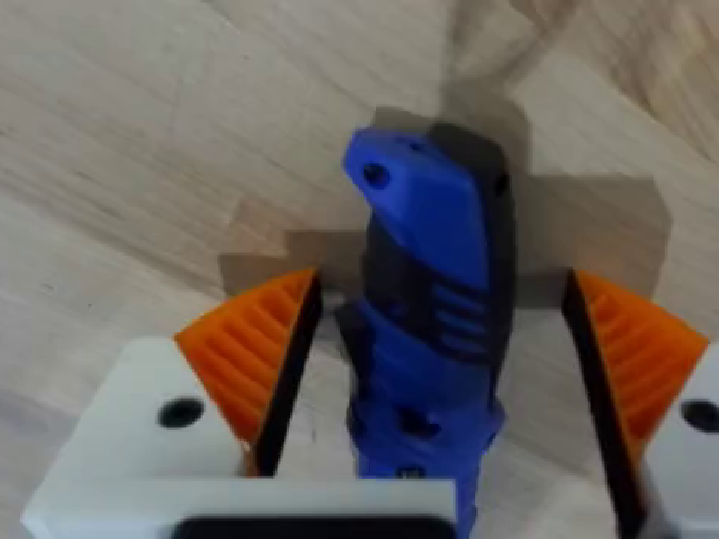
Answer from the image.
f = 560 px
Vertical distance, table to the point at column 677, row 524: 0.122 m.
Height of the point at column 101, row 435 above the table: 0.103 m.
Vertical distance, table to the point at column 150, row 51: 0.000 m.
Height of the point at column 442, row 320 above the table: 0.031 m.
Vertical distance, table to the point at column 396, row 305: 0.028 m.
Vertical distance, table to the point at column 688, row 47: 0.000 m.
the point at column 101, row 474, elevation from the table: 0.112 m.
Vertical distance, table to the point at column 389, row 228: 0.025 m.
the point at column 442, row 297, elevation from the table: 0.030 m.
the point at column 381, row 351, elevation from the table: 0.027 m.
